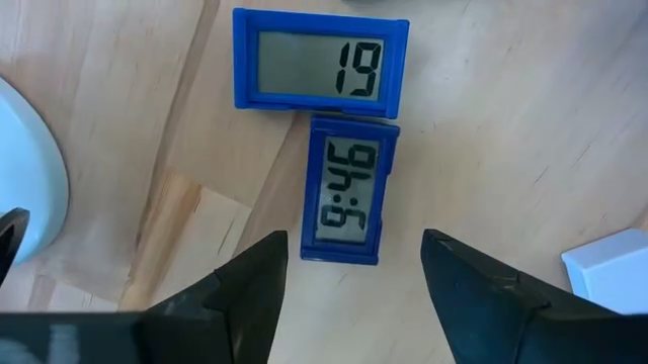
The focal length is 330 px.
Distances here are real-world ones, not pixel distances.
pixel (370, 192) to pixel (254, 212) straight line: 6 centimetres.
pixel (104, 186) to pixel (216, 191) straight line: 5 centimetres.
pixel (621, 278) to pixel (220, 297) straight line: 17 centimetres.
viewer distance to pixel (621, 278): 14 centimetres.
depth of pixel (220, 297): 6 centimetres.
